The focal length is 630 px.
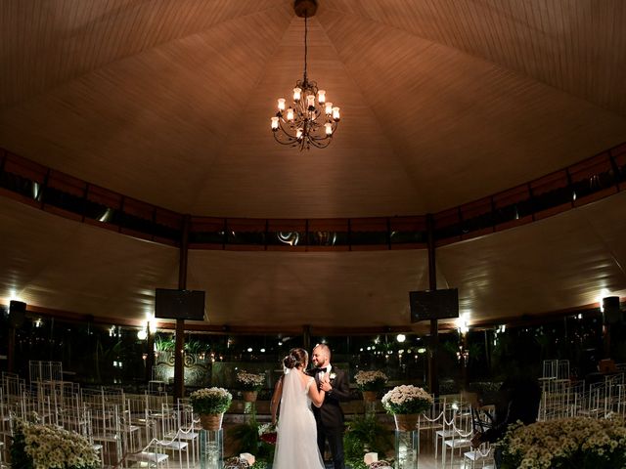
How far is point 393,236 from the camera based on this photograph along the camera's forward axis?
53.1 feet

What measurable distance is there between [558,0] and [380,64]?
4258mm

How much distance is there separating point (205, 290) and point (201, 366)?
2.44 metres

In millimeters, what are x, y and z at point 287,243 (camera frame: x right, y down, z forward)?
(-657, 235, 15984)

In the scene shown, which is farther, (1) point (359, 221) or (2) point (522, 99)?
(1) point (359, 221)

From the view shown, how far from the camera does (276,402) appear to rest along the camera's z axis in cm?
637

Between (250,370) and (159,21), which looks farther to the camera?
(250,370)

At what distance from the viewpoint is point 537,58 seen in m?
10.3

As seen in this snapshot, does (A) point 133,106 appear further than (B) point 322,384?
Yes

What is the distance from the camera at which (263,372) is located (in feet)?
54.9

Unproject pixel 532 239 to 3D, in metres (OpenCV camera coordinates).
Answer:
(4.89, 0.12, 14.04)

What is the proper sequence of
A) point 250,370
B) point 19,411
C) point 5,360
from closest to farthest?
1. point 19,411
2. point 5,360
3. point 250,370

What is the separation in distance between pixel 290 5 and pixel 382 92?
2.64 m

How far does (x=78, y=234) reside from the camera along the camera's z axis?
13.5 m

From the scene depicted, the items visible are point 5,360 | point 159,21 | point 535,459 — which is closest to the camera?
point 535,459

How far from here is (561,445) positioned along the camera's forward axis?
10.4 ft

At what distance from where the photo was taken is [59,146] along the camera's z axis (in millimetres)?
12250

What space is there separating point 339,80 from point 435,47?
2380mm

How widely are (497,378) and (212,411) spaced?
11574mm

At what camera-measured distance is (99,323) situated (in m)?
16.9

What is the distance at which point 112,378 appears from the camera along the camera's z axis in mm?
16797

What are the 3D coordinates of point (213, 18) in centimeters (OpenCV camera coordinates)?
(-171, -374, 1089)

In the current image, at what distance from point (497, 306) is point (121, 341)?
33.8 ft
